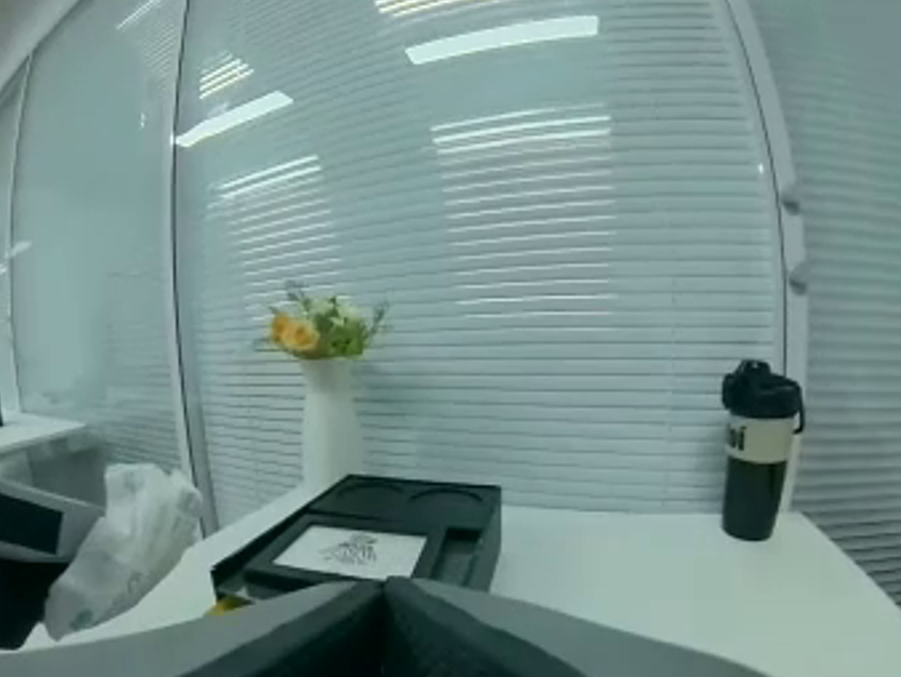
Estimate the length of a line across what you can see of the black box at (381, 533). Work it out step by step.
Physical size ≈ 22.4 cm
Opposite edges: (258, 537), (498, 531)
Size in the image = sqrt((498 - 258)^2 + (537 - 531)^2) = 240 px
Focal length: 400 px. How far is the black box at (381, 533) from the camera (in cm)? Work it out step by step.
Depth = focal length * physical size / size in the image = 400 * 22.4 / 240 = 37.3 cm
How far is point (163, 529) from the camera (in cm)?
16.2
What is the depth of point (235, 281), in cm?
75.2
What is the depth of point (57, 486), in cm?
122.0
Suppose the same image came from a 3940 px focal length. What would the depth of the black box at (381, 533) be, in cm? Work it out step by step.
Depth = focal length * physical size / size in the image = 3940 * 22.4 / 240 = 367.7 cm
